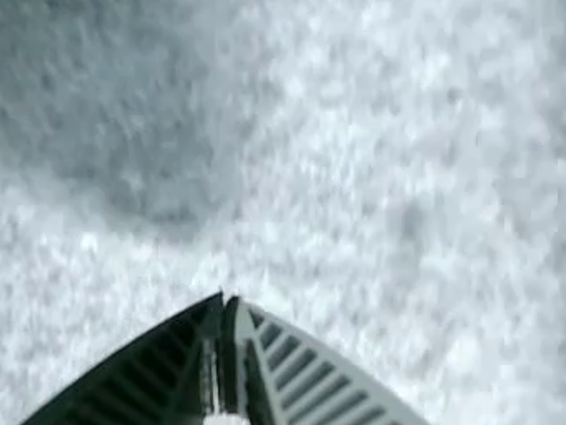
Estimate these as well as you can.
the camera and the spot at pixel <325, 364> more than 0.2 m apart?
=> No
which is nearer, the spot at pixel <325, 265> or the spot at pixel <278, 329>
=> The spot at pixel <278, 329>
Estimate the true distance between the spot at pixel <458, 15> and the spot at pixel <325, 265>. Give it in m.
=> Roughly 0.050 m
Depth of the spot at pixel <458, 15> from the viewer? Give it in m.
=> Roughly 0.125 m
